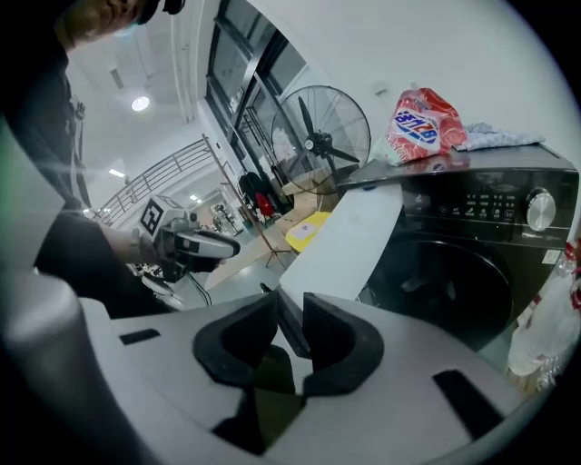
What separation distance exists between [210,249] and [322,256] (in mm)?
237

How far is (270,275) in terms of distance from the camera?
5.504ft

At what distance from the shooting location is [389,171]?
29.4cm

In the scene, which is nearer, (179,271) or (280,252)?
(179,271)

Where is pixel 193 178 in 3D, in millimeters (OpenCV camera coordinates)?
(-3206, -1618, 3816)

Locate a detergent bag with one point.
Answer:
(423, 122)

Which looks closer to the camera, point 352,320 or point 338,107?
point 352,320

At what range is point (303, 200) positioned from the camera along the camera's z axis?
164.4 centimetres

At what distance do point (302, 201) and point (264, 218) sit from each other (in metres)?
1.918

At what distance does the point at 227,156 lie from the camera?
3494mm

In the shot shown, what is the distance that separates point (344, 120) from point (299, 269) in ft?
2.968

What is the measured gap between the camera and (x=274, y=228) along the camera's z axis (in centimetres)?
300.4

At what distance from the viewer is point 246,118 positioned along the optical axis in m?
2.173

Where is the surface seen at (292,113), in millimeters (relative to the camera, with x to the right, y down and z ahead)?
(24, -1525, 1525)

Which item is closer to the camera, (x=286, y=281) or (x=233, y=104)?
(x=286, y=281)

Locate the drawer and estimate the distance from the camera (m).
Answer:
(349,238), 0.299 m

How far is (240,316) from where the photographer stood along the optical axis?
6.3 centimetres

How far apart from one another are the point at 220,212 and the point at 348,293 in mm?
4787

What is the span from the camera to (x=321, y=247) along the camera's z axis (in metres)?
0.335
